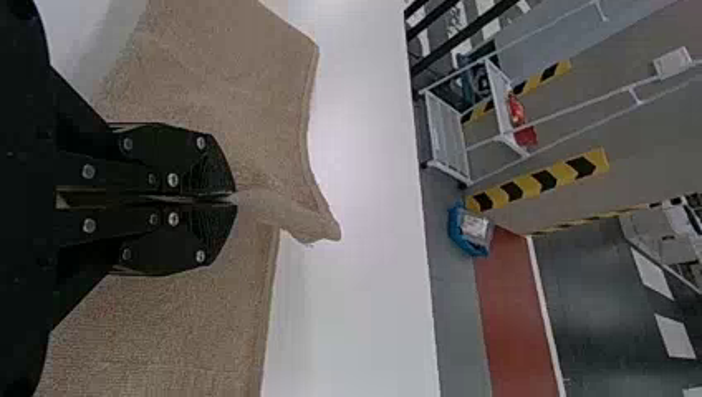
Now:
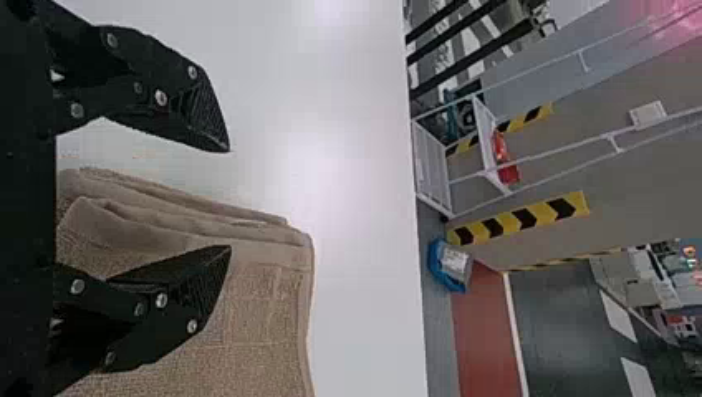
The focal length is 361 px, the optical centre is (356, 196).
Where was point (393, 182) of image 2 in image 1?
[393, 151]
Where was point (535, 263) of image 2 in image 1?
[559, 224]
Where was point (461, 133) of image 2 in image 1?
[476, 98]
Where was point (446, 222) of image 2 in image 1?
[464, 189]
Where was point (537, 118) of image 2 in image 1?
[554, 76]
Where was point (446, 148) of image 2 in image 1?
[461, 114]
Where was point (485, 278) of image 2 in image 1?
[508, 242]
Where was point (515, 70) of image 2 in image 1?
[532, 26]
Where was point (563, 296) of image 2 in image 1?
[591, 257]
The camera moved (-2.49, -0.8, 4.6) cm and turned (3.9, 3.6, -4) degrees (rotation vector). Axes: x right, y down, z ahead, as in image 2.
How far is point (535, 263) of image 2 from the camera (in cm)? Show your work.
Match in image 1: (559, 224)
Lens distortion: small
Without the rotation = (559, 224) rotated by (-3.9, -3.6, 4) degrees = (529, 261)
Disparity in x = 529 - 535 = -6 px, too small to triangulate
Depth ≈ 251.9 cm
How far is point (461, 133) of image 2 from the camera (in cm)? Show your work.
Match in image 1: (476, 98)
Lens distortion: small
Without the rotation = (476, 98) rotated by (-3.9, -3.6, 4) degrees = (455, 133)
Disparity in x = 455 - 461 = -6 px, too small to triangulate
Depth ≈ 258.7 cm
